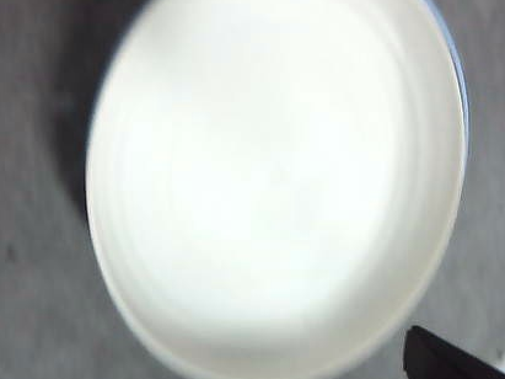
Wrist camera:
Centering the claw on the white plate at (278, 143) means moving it 3.6 centimetres to the right and 0.8 centimetres up.
